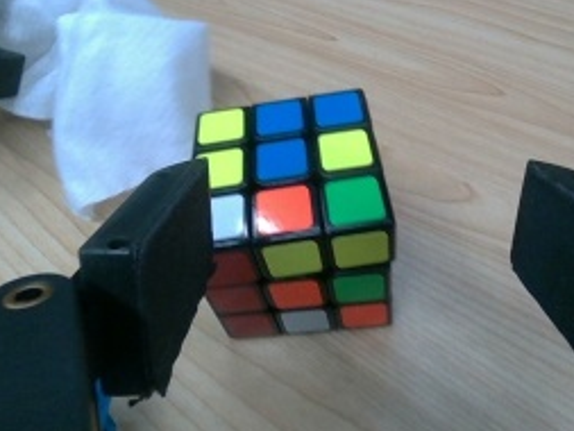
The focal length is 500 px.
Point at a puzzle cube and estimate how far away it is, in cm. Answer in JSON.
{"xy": [296, 209], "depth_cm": 13.1}
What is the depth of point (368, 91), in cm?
24.6
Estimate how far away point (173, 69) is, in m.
0.199
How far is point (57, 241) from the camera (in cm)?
20.6
